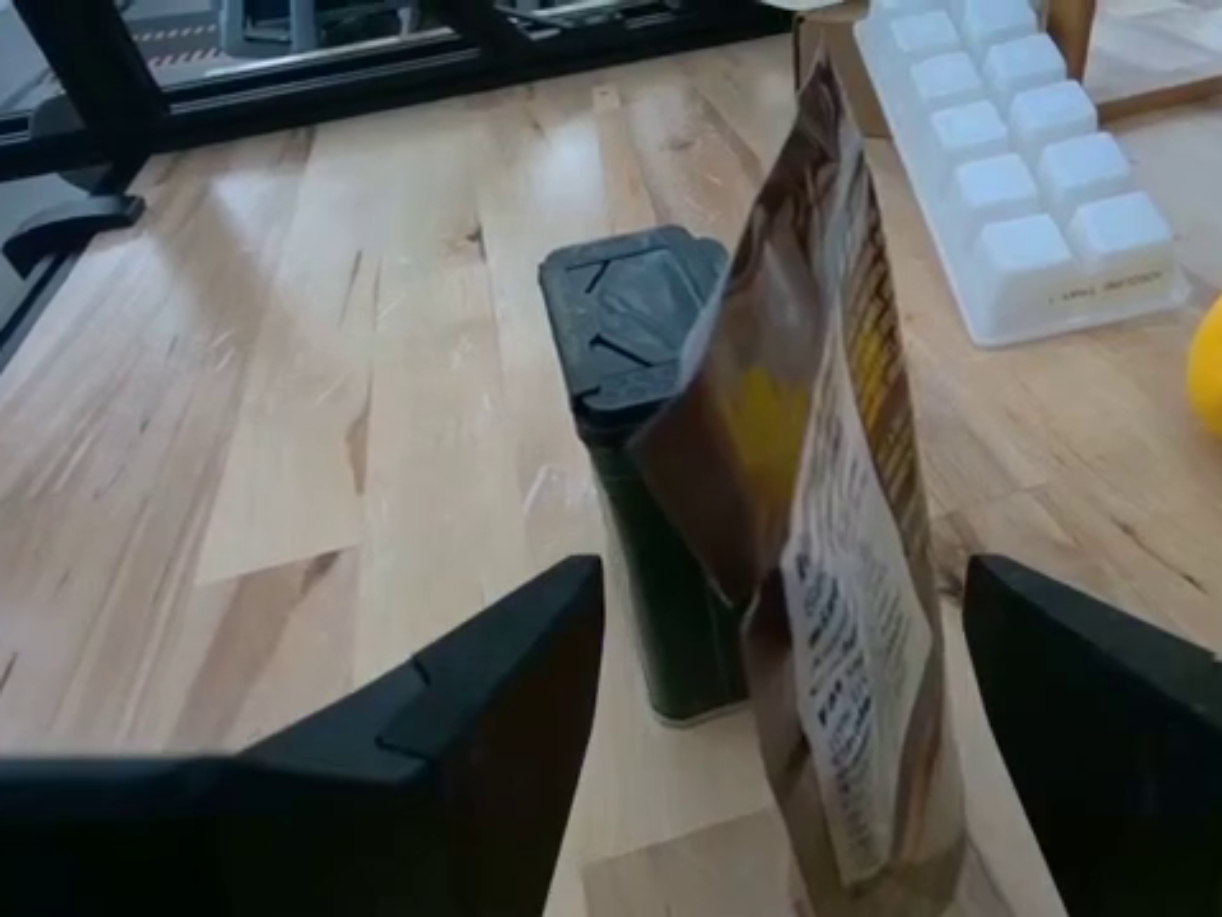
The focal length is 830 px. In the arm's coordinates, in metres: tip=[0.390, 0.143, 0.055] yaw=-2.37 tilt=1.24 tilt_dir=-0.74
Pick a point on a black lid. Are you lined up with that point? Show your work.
Black lid: at (627, 284)
Spot straight below the gripper: (827, 831)
Gap right in the picture ≈ -0.025 m
Gap up in the picture ≈ 0.059 m
Picture right, in the arm's axes = (cos(yaw), sin(yaw)) = (cos(-2.37), sin(-2.37)) = (-0.717, -0.697)
Picture up, in the arm's axes = (-sin(yaw), cos(yaw)) = (0.697, -0.717)
Move = gap right · picture right + gap up · picture up = -0.025 · (-0.717, -0.697) + 0.059 · (0.697, -0.717) = (0.059, -0.025) m
Target = tip + move = (0.390, 0.143) + (0.059, -0.025) = (0.449, 0.118) m
Length of the move = √(0.059² + (-0.025)²) = 0.064 m
Lined up (within 0.02 m)? 0.064 ≥ 0.02, so no
